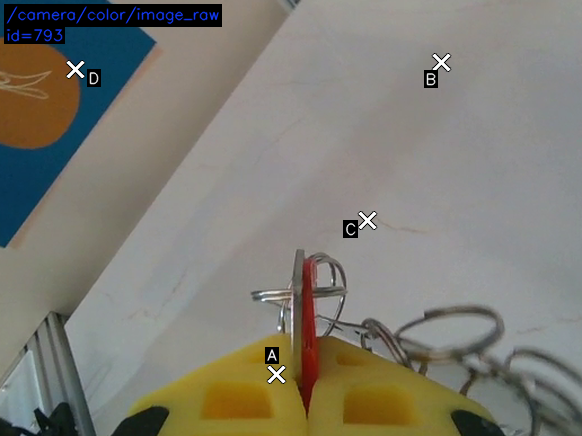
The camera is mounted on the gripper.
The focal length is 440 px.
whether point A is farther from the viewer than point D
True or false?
False
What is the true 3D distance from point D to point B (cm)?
Roughly 53 centimeters
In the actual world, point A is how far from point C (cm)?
Roughly 39 centimeters
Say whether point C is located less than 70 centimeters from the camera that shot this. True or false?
True
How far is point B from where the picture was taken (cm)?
Roughly 49 centimeters
